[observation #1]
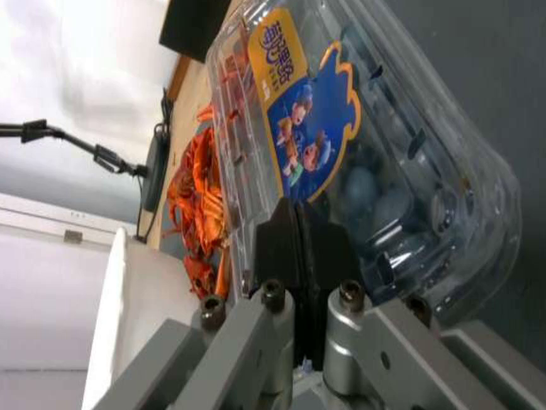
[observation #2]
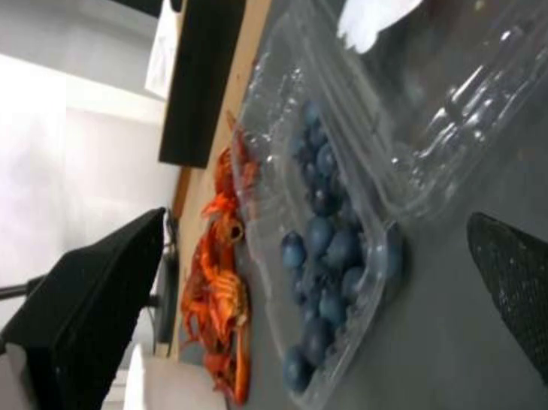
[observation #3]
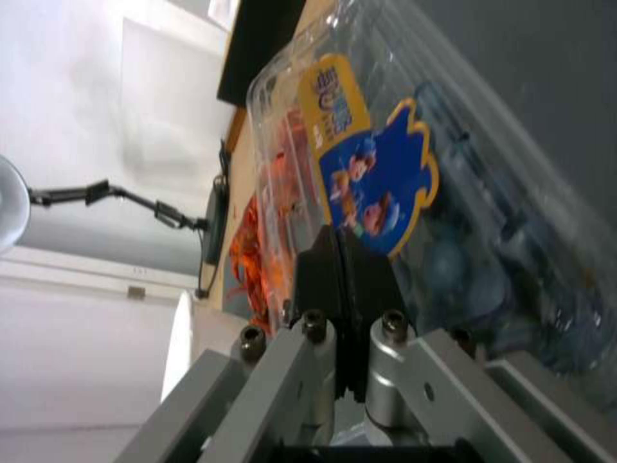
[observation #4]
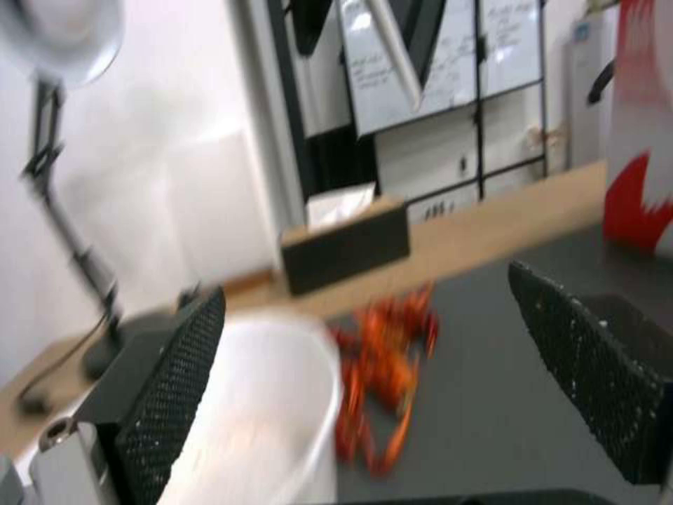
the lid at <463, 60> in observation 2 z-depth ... 155mm.
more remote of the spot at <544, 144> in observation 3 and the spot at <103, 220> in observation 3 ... The spot at <103, 220> in observation 3.
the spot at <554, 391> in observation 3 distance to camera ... 67mm.
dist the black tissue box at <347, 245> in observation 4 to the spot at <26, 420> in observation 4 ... 522mm.
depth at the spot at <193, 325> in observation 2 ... 504mm.
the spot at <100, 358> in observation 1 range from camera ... 426mm.
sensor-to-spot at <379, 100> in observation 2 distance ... 205mm.
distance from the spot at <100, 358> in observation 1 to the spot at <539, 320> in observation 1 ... 485mm.
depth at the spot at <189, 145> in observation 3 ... 756mm.
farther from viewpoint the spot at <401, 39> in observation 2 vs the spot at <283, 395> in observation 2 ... The spot at <283, 395> in observation 2.
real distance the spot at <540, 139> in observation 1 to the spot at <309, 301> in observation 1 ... 89mm.
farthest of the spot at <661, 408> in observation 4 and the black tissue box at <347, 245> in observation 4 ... The black tissue box at <347, 245> in observation 4.
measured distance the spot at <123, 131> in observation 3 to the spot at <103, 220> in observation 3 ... 311mm.
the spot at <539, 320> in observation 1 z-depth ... 97mm.
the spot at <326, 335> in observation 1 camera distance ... 92mm.
